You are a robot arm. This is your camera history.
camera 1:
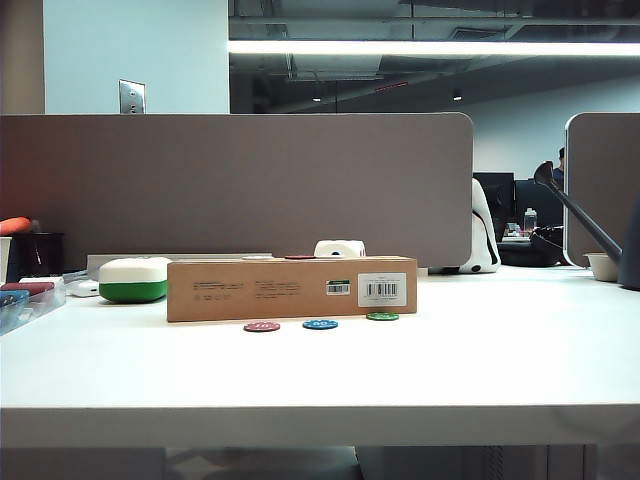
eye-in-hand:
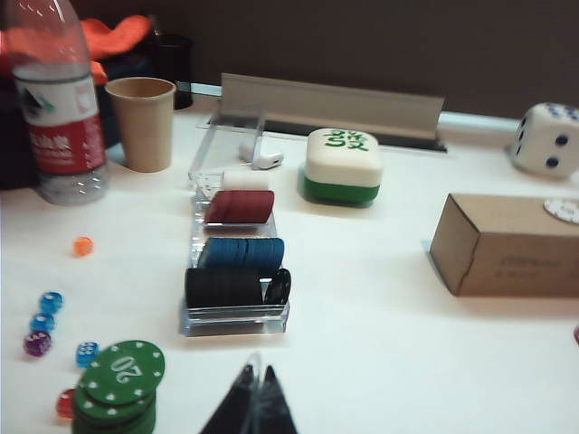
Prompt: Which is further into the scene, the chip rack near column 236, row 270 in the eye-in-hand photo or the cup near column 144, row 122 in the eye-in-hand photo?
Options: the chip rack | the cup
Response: the cup

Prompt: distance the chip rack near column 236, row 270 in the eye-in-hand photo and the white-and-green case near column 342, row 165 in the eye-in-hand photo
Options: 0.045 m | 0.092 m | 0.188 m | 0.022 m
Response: 0.188 m

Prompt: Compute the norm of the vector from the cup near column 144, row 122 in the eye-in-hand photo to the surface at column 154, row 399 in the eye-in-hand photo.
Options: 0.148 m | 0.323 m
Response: 0.323 m

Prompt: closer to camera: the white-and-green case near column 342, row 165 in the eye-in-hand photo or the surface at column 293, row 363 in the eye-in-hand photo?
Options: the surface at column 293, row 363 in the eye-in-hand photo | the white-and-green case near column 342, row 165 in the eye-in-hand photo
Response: the surface at column 293, row 363 in the eye-in-hand photo

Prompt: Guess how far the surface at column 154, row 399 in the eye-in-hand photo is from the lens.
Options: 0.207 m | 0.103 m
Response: 0.207 m

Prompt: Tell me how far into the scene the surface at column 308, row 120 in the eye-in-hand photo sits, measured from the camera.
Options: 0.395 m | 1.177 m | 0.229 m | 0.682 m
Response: 0.682 m

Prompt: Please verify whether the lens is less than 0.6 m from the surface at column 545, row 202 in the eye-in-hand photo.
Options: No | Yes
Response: Yes

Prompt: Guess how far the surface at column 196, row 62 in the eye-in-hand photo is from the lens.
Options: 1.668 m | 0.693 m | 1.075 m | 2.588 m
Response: 0.693 m

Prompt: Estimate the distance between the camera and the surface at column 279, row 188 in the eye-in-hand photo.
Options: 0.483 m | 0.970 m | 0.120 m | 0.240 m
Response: 0.483 m

